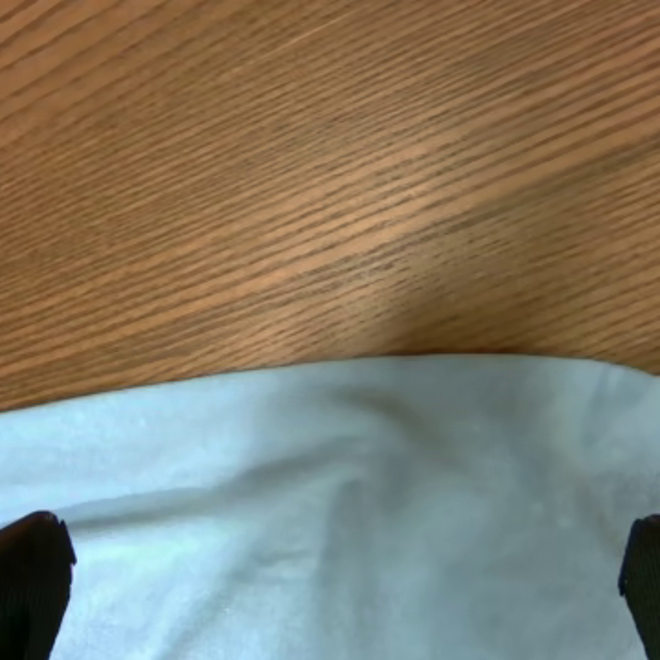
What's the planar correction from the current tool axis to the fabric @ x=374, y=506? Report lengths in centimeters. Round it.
The sideways and vertical offset from the gripper's axis to the fabric @ x=374, y=506 is 1 cm right and 8 cm down.

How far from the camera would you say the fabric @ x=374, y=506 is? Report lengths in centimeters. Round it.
The camera is 23 cm from the fabric @ x=374, y=506.

